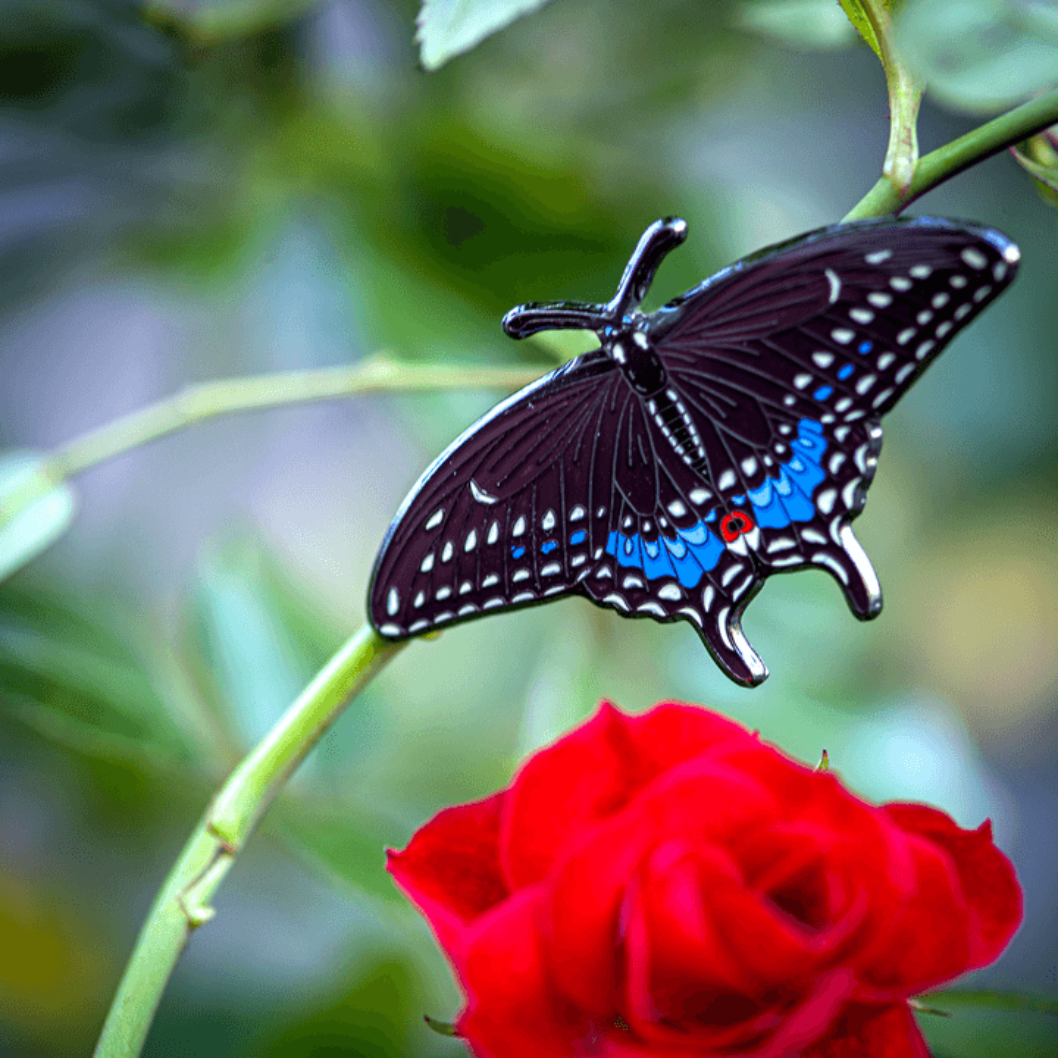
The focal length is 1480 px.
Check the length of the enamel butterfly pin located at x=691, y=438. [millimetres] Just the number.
55

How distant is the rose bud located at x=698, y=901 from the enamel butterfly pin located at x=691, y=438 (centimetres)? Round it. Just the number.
3

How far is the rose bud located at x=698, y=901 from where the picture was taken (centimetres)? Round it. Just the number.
10

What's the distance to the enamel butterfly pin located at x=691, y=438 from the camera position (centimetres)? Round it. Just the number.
11

